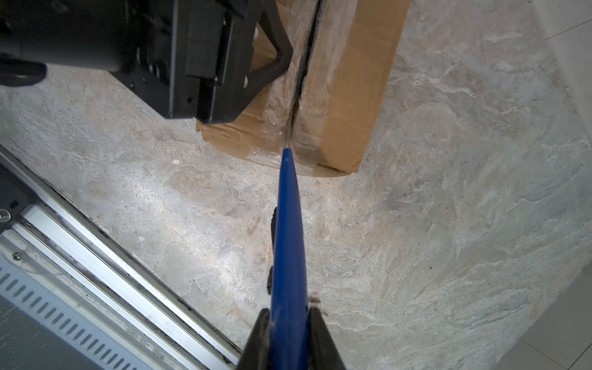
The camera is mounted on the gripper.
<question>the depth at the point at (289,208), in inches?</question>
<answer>about 4.1 inches</answer>
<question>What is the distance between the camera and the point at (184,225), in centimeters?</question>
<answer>about 29.6 centimeters</answer>
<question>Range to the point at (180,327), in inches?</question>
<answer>about 11.9 inches</answer>
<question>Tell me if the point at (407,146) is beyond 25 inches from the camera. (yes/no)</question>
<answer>no</answer>
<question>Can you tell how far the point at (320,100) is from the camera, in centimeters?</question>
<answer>about 16.2 centimeters</answer>
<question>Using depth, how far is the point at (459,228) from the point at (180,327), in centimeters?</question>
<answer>about 49.2 centimeters</answer>
